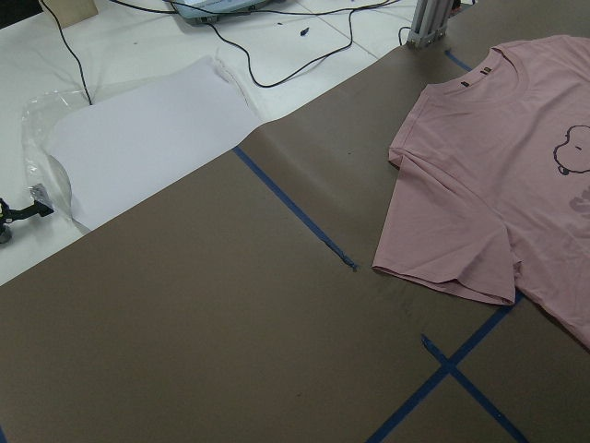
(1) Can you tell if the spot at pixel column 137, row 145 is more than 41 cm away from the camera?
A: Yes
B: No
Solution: A
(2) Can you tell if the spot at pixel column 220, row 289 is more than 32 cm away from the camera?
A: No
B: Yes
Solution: B
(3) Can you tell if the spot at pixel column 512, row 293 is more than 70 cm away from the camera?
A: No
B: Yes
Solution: A
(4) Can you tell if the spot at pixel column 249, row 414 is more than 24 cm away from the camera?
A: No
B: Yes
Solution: B
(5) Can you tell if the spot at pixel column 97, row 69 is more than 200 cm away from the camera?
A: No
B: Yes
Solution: A
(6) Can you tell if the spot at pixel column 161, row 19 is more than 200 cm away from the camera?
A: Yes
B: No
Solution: B
